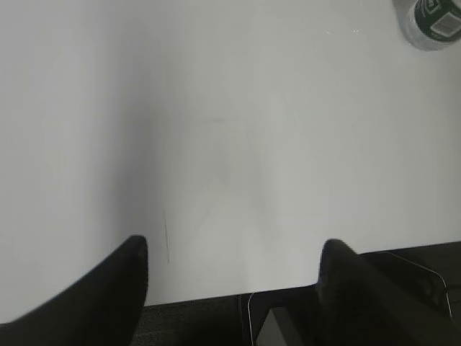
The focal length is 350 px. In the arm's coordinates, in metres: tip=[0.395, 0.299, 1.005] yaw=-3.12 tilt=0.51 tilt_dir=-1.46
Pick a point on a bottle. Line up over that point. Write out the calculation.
Bottle: at (433, 21)
Spot straight below the gripper: (244, 227)
Error right in the picture: about 0.171 m
Error up in the picture: about 0.189 m
Picture right, in the arm's axes = (cos(yaw), sin(yaw)) = (cos(-3.12), sin(-3.12)) = (-1.000, -0.022)
Picture up, in the arm's axes = (-sin(yaw), cos(yaw)) = (0.022, -1.000)
Move = error right * picture right + error up * picture up = 0.171 * (-1.000, -0.022) + 0.189 * (0.022, -1.000) = (-0.167, -0.193) m
Target = tip + move = (0.395, 0.299) + (-0.167, -0.193) = (0.228, 0.106) m
Length of the move = sqrt((-0.167)^2 + (-0.193)^2) = 0.255 m
Lined up to begin with (within 0.02 m)? 0.255 >= 0.02, so no
